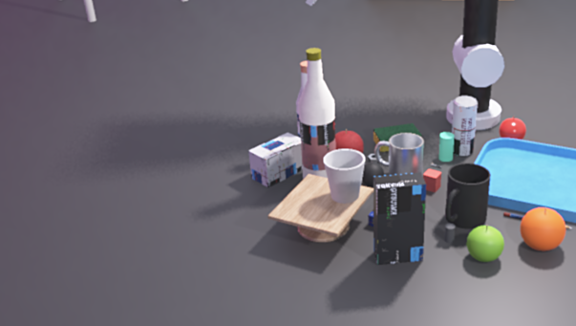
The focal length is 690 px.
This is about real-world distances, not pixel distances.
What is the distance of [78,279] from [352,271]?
1.656ft

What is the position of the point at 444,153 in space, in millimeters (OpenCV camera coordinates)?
(359, -22, 1572)

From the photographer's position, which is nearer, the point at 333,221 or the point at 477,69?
the point at 333,221

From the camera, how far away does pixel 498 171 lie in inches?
59.95

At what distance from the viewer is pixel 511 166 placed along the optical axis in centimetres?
153.7

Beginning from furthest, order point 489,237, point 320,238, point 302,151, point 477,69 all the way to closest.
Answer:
point 477,69 > point 302,151 > point 320,238 > point 489,237

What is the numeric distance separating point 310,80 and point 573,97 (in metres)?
0.826

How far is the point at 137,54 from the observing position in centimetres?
231.8

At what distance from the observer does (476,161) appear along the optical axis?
1.526 meters

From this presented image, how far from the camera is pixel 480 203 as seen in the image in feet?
4.340

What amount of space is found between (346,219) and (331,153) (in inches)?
5.49

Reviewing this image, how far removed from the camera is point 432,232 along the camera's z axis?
1.347 metres

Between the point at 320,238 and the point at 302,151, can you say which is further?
the point at 302,151

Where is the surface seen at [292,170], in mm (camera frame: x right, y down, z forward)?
(11, 17, 1568)

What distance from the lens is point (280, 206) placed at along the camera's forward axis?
1.352 meters

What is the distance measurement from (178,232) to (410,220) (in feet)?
1.566

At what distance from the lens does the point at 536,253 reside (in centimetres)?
126.7
